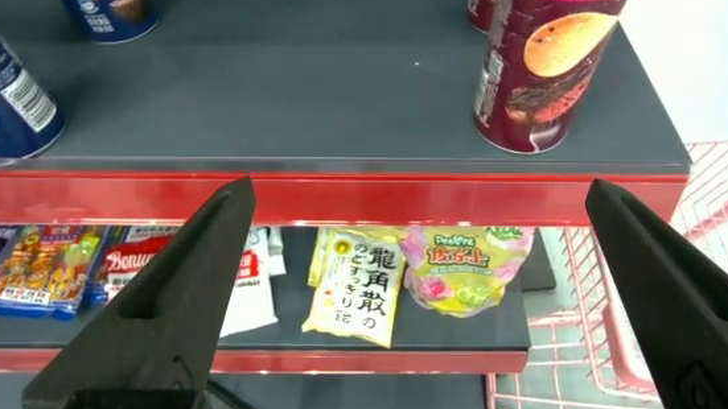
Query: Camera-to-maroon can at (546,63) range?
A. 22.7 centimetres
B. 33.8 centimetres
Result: A.
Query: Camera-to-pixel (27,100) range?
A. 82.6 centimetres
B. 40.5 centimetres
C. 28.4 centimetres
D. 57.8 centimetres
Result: C.
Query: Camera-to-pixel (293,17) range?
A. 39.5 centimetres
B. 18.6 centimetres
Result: A.
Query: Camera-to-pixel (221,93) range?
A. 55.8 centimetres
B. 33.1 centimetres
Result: B.
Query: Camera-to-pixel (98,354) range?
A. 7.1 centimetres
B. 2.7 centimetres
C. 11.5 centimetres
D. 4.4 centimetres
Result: A.
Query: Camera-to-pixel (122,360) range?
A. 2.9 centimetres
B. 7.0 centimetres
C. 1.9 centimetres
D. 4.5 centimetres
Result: B.
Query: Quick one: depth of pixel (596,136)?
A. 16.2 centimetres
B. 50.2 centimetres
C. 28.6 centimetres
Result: C.
